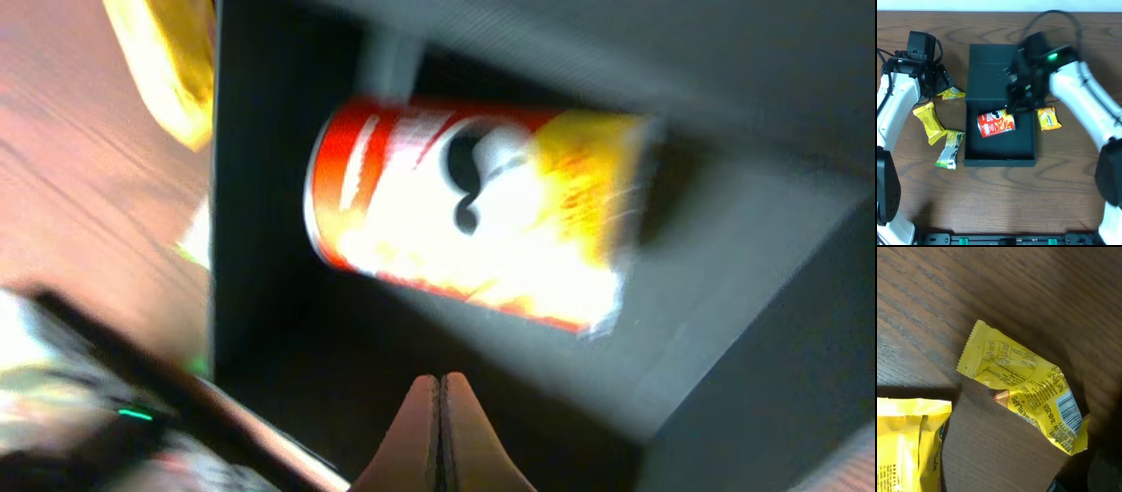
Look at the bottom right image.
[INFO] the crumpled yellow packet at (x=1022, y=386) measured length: 10.3 cm
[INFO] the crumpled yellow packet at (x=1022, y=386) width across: 4.3 cm
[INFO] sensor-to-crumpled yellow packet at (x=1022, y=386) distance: 17.5 cm
